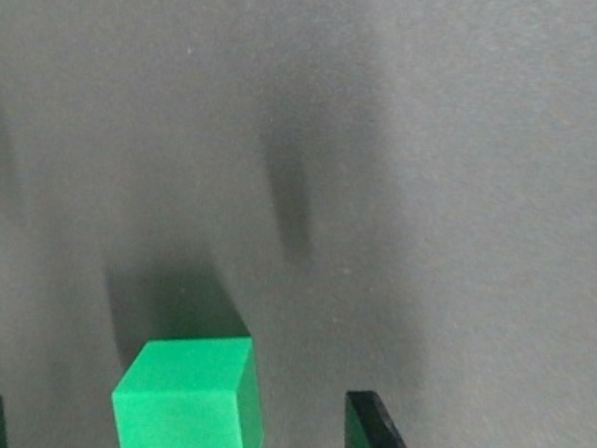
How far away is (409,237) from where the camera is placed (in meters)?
0.190

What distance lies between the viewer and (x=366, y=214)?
0.189 metres

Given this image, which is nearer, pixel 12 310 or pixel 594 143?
pixel 594 143

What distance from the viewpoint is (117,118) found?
0.610 ft

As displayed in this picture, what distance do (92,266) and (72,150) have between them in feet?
0.124

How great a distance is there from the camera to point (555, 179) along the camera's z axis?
0.183 meters

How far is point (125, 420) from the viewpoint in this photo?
173 millimetres

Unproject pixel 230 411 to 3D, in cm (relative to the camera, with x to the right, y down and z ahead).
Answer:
(-1.8, 5.0, 17.0)

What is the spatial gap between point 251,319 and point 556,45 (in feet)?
0.378

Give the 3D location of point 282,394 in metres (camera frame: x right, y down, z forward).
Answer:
(-0.005, 0.054, 0.205)

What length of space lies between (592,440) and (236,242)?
0.395ft

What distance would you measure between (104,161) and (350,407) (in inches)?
4.02

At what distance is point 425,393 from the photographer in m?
0.202

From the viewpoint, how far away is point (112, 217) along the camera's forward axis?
0.194 m

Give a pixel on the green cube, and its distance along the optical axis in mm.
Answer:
[187, 422], 171 mm

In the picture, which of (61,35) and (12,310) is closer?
(61,35)

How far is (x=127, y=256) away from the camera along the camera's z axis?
0.197 metres
